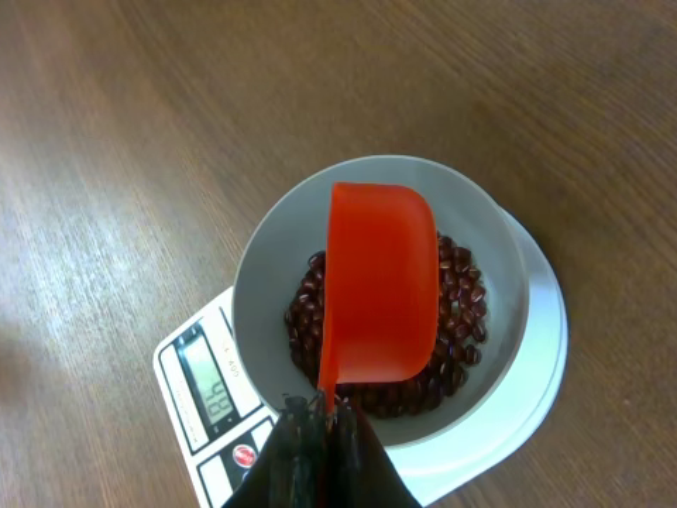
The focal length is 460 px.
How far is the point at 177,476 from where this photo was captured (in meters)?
0.272

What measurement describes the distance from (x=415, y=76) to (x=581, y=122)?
0.362 ft

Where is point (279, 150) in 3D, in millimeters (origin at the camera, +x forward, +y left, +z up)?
(331, 42, 75)

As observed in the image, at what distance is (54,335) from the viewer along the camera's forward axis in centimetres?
34.0

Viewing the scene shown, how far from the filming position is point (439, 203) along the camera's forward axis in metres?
0.204

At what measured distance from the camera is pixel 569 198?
0.837 feet

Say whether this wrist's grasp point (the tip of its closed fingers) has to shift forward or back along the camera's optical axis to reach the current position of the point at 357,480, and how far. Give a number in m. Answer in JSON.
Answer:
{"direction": "back", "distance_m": 0.034}

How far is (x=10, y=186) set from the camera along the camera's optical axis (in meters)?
0.418

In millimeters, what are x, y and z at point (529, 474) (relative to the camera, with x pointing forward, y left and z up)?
(217, -90, -104)

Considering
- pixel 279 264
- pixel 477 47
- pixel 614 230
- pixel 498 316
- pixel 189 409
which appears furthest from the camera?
pixel 477 47

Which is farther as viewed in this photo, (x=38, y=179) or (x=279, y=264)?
(x=38, y=179)

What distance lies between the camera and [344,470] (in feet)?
0.211

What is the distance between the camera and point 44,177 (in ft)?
1.336

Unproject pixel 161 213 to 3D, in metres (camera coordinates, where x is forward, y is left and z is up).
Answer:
(0.347, 0.135, 0.031)

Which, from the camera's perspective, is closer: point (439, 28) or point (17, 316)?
point (439, 28)

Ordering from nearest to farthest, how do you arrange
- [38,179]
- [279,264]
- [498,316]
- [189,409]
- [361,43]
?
1. [498,316]
2. [279,264]
3. [189,409]
4. [361,43]
5. [38,179]

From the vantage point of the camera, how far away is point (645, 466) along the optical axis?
20.5cm

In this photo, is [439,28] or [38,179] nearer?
[439,28]

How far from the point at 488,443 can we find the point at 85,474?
10.06 inches

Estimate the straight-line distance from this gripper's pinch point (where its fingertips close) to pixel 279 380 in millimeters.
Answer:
105

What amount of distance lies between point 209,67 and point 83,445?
12.03 inches

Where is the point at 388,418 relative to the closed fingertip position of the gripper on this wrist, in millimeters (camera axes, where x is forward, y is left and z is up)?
(98, -23, -34)

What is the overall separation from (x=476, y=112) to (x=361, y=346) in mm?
235

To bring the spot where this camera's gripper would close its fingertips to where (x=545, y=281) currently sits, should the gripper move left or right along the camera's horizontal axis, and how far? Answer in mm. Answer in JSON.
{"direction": "right", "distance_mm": 94}

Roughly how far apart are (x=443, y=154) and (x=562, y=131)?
69mm

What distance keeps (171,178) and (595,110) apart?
0.970ft

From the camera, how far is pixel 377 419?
0.195 m
